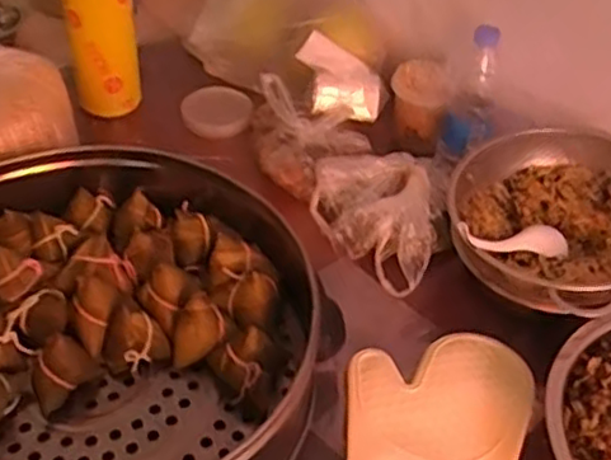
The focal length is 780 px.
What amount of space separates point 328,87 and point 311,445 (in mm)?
506

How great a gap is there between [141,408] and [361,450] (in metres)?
0.222

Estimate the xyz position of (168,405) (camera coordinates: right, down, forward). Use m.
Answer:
(-0.138, 0.177, 0.783)

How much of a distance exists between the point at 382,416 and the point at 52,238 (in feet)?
1.357

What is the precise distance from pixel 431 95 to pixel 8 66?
534 mm

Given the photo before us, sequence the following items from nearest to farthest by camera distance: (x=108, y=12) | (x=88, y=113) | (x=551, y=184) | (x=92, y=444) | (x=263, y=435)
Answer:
1. (x=263, y=435)
2. (x=92, y=444)
3. (x=551, y=184)
4. (x=108, y=12)
5. (x=88, y=113)

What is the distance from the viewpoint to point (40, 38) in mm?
1307

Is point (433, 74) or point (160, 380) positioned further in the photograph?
point (433, 74)

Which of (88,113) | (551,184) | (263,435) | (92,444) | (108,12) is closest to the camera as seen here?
(263,435)

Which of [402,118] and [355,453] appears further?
[402,118]

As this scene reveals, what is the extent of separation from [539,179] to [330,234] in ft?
0.839

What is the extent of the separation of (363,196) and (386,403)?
0.909 feet

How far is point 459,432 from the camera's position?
75.8 cm

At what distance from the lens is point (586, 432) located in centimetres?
71.0

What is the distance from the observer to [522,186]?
3.068 ft

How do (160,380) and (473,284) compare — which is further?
(473,284)

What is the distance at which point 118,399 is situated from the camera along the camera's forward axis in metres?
0.789

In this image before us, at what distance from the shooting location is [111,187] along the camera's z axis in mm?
987

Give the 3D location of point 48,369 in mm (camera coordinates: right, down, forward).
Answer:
(-251, 136, 759)

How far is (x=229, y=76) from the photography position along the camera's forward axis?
1.245 metres

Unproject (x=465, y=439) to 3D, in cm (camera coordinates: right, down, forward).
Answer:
(15.5, 20.2, 75.4)

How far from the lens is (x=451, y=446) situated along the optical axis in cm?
74.6

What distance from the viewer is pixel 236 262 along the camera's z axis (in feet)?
2.824
